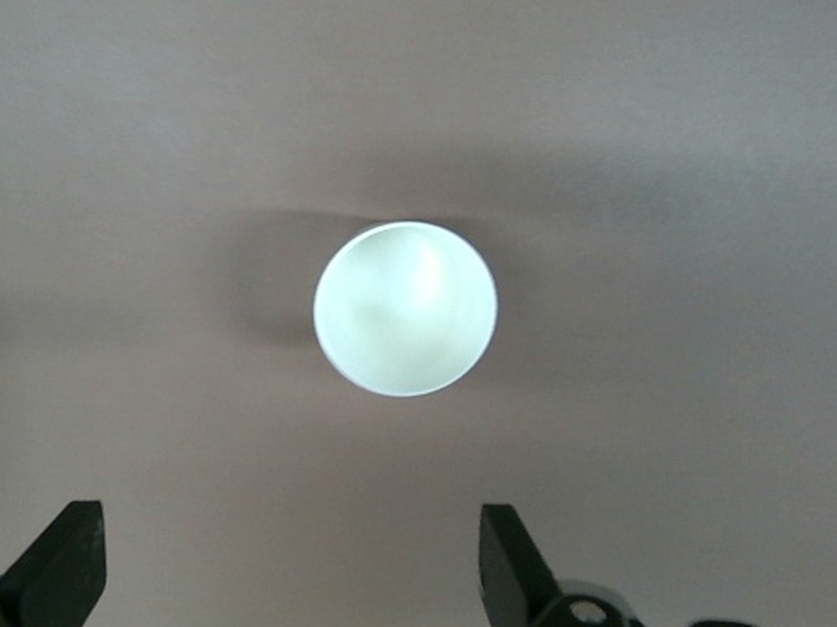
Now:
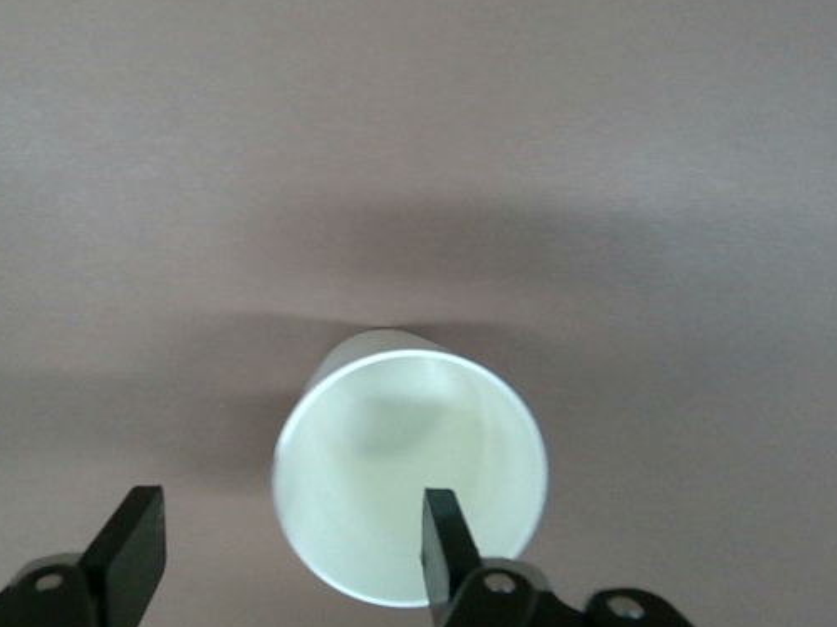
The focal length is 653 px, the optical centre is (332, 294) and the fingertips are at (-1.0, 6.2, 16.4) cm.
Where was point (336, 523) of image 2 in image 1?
[356, 348]
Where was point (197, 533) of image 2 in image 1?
[249, 374]
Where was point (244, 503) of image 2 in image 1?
[286, 352]
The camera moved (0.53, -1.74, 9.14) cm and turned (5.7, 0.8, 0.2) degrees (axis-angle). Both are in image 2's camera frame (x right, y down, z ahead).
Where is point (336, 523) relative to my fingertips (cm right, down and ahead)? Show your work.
Same point in image 1: (356, 348)
Lens distortion: small
Without the rotation = (356, 348) rotated by (-5.7, -0.8, -0.2) degrees = (347, 414)
Shift in y = 414 - 523 = -109 px
Pixels from centre = 414 - 294 = 120 px
Depth = (focal length * move down - pixels from centre * move ahead) / shift = (653 * (-1.74) - 120 * 9.14) / (-109) = (-1136.22 - 1096.8) / (-109) = -2233.02 / (-109) = 20.5 cm
Right of the camera = (x - centre x) * depth / focal length = (336 - 332) * 20.5 / 653 = 0.1 cm
Down from the camera = (y - centre y) * depth / focal length = (523 - 294) * 20.5 / 653 = 7.2 cm
Offset = (right, down, depth) - fingertips = (0.1, 7.2, 20.5) - (-1.0, 6.2, 16.4) = (1.1, 1.0, 4.1) cm
If I closed now, would that point be between the fingertips? no
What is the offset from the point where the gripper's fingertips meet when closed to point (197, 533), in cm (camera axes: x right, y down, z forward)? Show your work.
Same point in image 1: (249, 374)
Lens distortion: small
Without the rotation = (249, 374) rotated by (-5.7, -0.8, -0.2) degrees = (239, 442)
Shift in y = 442 - 533 = -91 px
Pixels from centre = 442 - 294 = 148 px
Depth = (focal length * move down - pixels from centre * move ahead) / shift = (653 * (-1.74) - 148 * 9.14) / (-91) = (-1136.22 - 1352.72) / (-91) = -2488.94 / (-91) = 27.4 cm
Right of the camera: about -5.7 cm
Down from the camera: about 10.2 cm
Offset = (right, down, depth) - fingertips = (-5.7, 10.2, 27.4) - (-1.0, 6.2, 16.4) = (-4.7, 4.0, 11.0) cm
If I closed now, would that point be between the fingertips? no
